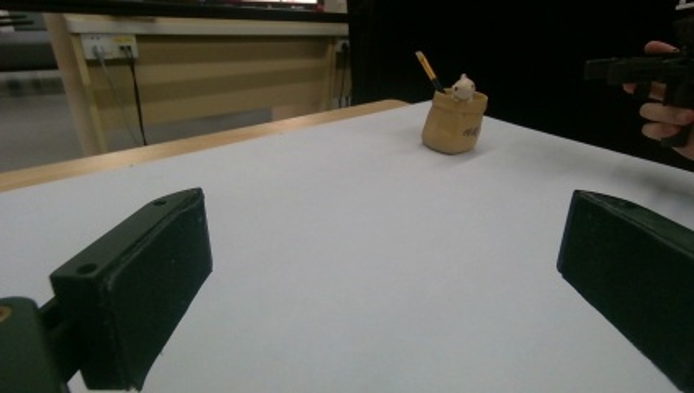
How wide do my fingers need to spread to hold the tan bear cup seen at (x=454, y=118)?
7.3 cm.
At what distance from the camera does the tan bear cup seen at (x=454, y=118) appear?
47.9 cm.
